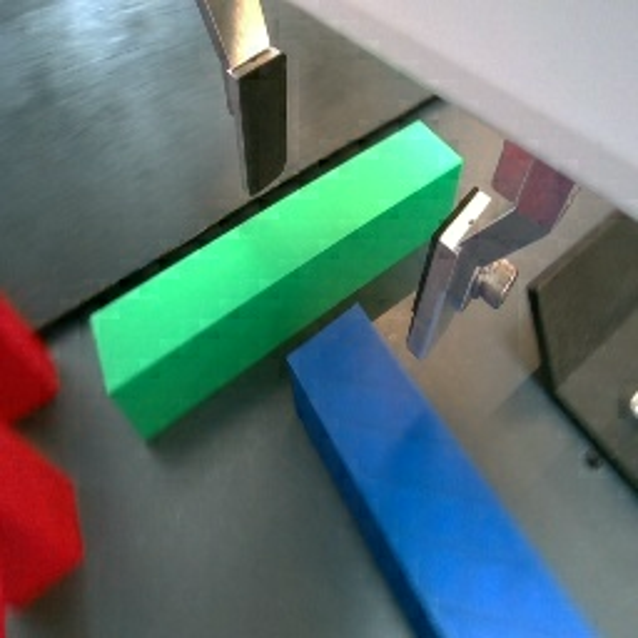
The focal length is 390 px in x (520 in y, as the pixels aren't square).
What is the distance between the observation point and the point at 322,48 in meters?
0.27

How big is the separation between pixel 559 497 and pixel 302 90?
228mm

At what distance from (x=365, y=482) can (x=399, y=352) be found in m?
0.08

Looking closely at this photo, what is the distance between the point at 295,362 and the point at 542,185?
3.94 inches

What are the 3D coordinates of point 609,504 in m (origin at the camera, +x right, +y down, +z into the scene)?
(0.126, 0.058, 0.163)

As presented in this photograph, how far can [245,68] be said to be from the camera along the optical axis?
0.14m

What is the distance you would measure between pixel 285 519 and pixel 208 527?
0.112 feet

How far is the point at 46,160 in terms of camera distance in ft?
0.70

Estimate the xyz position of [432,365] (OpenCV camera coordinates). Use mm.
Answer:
(62, 17, 199)

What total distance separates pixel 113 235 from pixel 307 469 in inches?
6.02

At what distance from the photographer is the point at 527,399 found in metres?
0.19

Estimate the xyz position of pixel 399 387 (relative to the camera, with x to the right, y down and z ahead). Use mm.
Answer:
(35, 19, 153)

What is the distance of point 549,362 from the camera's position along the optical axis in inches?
7.01

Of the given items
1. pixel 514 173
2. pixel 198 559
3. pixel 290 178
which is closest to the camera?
pixel 514 173

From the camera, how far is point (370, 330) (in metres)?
0.17

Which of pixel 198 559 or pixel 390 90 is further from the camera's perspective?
pixel 390 90

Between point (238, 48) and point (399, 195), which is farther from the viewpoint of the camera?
point (399, 195)

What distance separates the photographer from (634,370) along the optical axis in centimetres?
18.3

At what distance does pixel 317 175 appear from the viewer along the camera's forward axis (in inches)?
10.72

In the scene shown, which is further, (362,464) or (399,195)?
(399,195)

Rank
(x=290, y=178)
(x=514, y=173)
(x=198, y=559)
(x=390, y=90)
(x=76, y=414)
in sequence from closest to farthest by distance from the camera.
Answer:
(x=514, y=173), (x=198, y=559), (x=76, y=414), (x=290, y=178), (x=390, y=90)

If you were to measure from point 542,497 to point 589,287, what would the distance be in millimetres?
77

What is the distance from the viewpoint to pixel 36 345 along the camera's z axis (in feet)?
0.66
